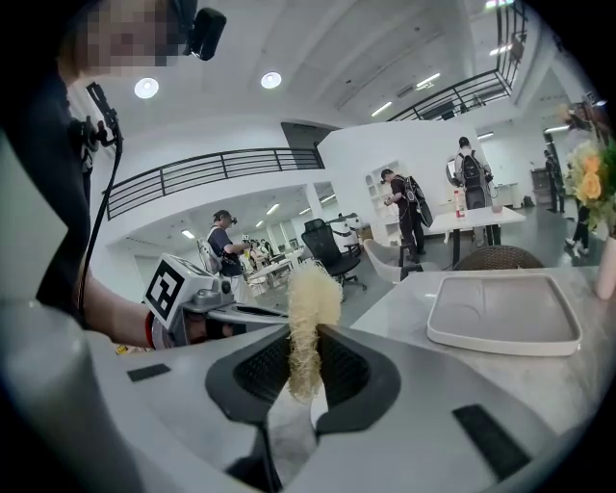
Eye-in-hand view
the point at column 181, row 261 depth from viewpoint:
14.3 centimeters
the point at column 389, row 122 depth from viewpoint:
228.1 centimeters
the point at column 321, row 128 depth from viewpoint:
451.4 centimeters
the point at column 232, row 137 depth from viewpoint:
292.2 centimeters
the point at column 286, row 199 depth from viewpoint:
419.9 centimeters
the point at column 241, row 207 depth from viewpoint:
342.4 centimeters
